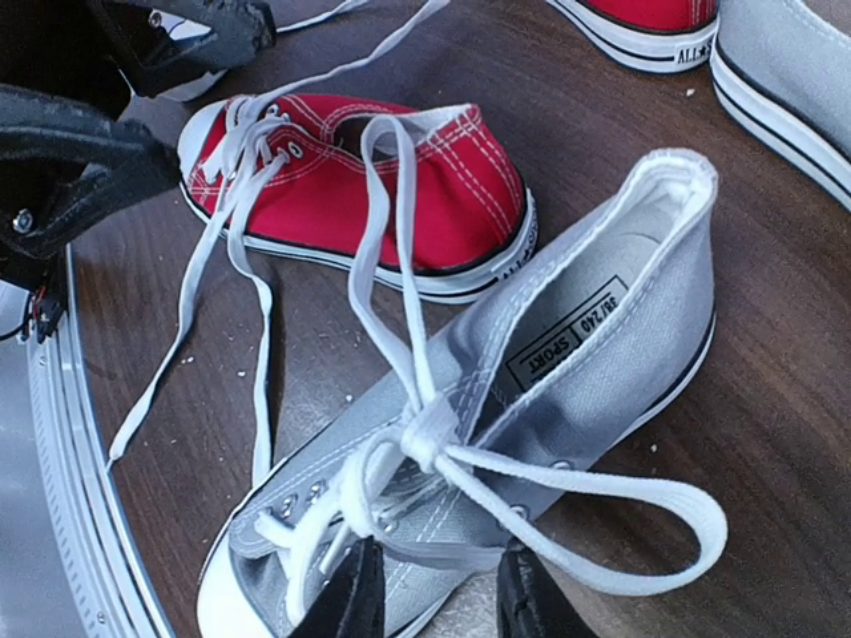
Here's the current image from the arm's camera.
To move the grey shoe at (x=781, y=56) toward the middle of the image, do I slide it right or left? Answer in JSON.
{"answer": "left"}

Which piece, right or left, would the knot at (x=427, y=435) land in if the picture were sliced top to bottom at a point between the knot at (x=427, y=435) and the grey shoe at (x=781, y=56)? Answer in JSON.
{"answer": "left"}

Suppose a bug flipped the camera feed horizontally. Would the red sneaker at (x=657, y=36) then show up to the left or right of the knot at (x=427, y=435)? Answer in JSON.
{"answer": "left"}

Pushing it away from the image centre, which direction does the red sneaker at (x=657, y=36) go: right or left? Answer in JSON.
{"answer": "right"}

